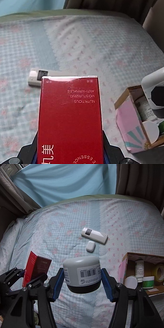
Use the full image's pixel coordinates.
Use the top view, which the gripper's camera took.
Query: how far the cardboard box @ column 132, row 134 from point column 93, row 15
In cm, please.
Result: 61.7 cm
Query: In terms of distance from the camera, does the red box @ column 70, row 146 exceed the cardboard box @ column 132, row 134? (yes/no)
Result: No
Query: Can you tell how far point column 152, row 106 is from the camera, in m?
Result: 0.142 m
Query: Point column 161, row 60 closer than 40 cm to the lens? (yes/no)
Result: No
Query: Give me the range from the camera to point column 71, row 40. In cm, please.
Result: 59.0 cm
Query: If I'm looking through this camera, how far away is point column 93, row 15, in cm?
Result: 73.5 cm
